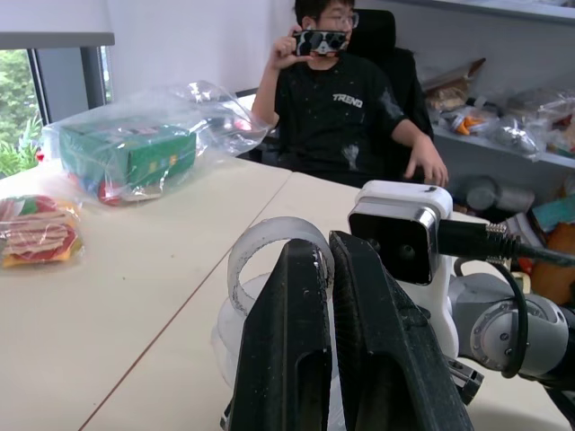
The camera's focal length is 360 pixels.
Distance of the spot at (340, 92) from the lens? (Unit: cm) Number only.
105.7
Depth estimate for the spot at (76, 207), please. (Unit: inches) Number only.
17.8
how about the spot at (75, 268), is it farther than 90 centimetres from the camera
no
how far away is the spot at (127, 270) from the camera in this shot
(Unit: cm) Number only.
39.3
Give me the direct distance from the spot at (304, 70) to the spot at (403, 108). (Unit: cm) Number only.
34.3
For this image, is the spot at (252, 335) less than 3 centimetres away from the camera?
no
